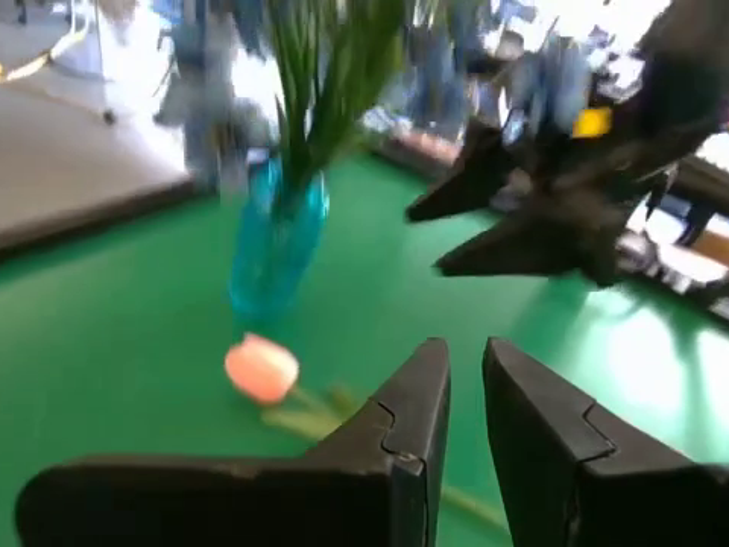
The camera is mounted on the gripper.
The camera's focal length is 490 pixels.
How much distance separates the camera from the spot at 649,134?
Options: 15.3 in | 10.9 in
10.9 in
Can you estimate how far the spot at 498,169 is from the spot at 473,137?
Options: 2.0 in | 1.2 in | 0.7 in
1.2 in
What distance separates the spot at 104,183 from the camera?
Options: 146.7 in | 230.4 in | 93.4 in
93.4 in
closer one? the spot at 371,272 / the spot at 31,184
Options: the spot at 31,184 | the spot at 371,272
the spot at 371,272
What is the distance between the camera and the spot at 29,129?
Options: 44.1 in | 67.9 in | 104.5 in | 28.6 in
104.5 in
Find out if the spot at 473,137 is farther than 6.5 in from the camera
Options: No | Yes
Yes
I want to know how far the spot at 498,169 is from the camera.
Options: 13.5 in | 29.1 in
13.5 in
